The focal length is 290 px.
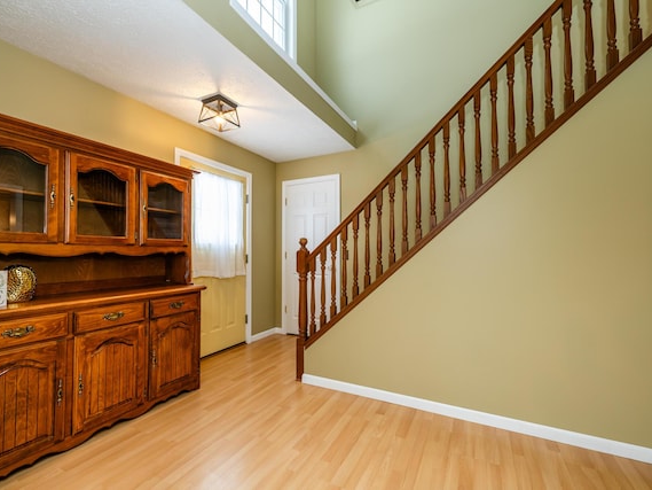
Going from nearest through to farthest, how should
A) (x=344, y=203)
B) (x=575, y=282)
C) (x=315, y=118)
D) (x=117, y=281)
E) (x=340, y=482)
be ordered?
1. (x=340, y=482)
2. (x=575, y=282)
3. (x=117, y=281)
4. (x=315, y=118)
5. (x=344, y=203)

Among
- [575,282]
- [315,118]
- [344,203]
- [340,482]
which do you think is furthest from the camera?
[344,203]

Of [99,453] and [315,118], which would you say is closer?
[99,453]

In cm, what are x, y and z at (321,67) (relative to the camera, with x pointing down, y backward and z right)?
(-247, -410, -6)

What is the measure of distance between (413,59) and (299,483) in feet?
13.6

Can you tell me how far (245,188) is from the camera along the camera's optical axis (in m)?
3.88

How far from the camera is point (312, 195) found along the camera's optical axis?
13.6ft

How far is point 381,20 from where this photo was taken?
3.69 metres

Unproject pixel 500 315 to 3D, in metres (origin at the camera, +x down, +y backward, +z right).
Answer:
(0.50, -2.07, 1.24)

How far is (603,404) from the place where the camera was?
1.80 m

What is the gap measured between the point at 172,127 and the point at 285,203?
1757mm

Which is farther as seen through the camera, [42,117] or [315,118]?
[315,118]

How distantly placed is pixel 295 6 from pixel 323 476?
15.5 feet

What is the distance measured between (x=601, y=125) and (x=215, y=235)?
3.49m

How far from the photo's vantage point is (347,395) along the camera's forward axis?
2.55 meters

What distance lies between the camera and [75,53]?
2.01m

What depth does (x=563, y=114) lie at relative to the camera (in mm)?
1942

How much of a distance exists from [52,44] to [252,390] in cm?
289

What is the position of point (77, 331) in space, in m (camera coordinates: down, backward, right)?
(0.53, -1.86, -1.54)

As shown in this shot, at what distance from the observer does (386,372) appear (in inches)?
96.4

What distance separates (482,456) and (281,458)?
1224 mm

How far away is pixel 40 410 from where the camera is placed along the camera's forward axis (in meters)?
1.71

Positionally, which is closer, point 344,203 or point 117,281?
point 117,281
